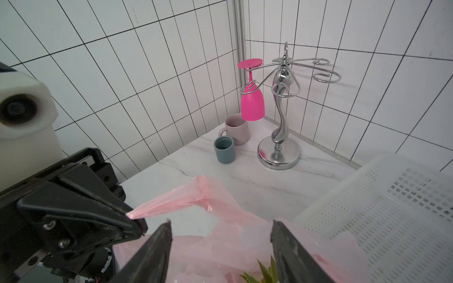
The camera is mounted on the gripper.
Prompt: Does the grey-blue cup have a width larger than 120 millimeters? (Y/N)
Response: N

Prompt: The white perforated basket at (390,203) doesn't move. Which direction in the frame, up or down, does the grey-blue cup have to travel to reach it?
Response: Down

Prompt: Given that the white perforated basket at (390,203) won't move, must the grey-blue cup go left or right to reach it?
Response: Right

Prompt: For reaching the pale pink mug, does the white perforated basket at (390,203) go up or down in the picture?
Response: Up

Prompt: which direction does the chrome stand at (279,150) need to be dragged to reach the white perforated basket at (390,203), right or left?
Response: Right

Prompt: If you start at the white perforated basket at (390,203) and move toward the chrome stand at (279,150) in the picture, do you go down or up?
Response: Up

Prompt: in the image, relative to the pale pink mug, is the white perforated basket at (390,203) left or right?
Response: Right

